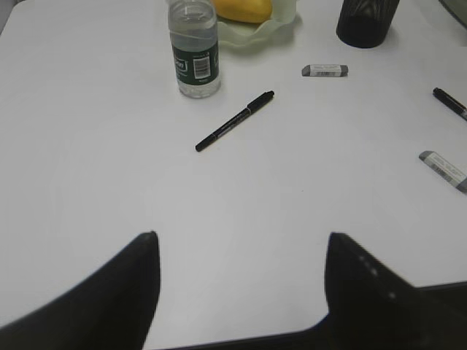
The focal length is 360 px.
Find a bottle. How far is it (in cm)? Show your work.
Location: (192, 17)
Opposite edges: (173, 49), (217, 47)
Apparent size = √((217 − 173)² + (49 − 47)²) = 44 px
True size ≈ 5.5 cm
Depth = focal length × true size / apparent size = 360 × 5.5 / 44 = 45.0 cm
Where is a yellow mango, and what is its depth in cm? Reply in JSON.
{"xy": [250, 11], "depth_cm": 57.1}
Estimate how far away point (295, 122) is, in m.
0.474
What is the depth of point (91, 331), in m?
0.070
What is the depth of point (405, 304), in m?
0.076
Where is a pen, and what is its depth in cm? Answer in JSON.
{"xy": [253, 107], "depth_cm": 47.7}
